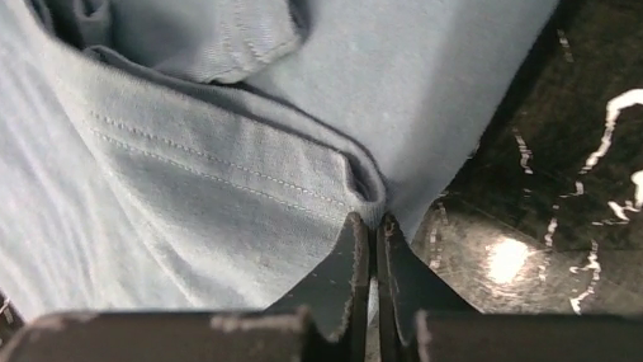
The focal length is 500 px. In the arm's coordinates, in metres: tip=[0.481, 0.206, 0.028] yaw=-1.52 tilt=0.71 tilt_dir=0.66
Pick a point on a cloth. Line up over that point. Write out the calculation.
Cloth: pixel (235, 50)
Where the gripper would land: (396, 205)
Gap right in the picture ≈ -0.041 m
Gap up in the picture ≈ 0.051 m
Picture right, in the arm's axes = (cos(yaw), sin(yaw)) = (cos(-1.52), sin(-1.52)) = (0.051, -0.999)
Picture up, in the arm's axes = (-sin(yaw), cos(yaw)) = (0.999, 0.051)
Move = gap right × picture right + gap up × picture up = -0.041 × (0.051, -0.999) + 0.051 × (0.999, 0.051) = (0.049, 0.044) m
Goal = tip + move = (0.481, 0.206) + (0.049, 0.044) = (0.530, 0.250) m
Length of the move = √(0.049² + 0.044²) = 0.066 m
Lined up to begin with (within 0.02 m)? 0.066 ≥ 0.02, so no
